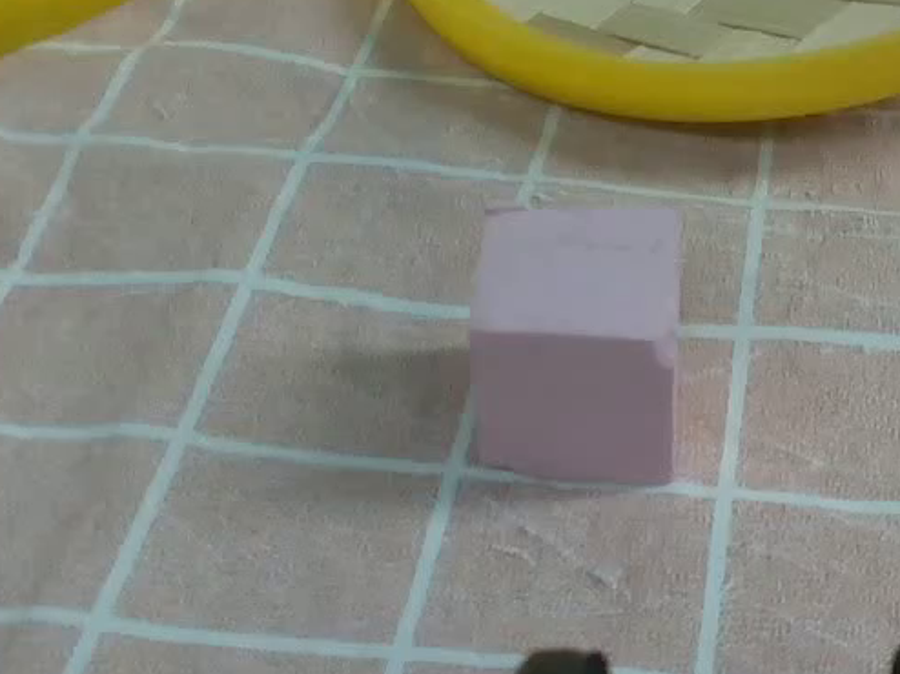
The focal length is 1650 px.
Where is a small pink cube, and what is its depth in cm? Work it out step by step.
Location: (576, 277)
Endpoints: (571, 480), (577, 210)
Span in pixels = √((577 - 571)² + (480 - 210)²) = 270 px
Physical span ≈ 4.7 cm
Distance from the camera = focal length · physical span / span in pixels = 1650 · 4.7 / 270 = 28.7 cm
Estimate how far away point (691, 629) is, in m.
0.265
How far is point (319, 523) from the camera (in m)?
0.281
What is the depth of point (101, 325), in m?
0.316
